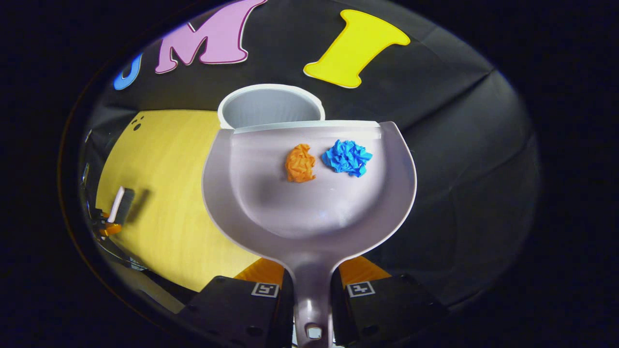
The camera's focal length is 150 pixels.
I'm curious how wide the orange paper ball seen at [299, 163] is.
0.033m.
Distance from the pale dustpan seen at [271, 193] to the blue paper ball seen at [346, 157]?
0.095m.
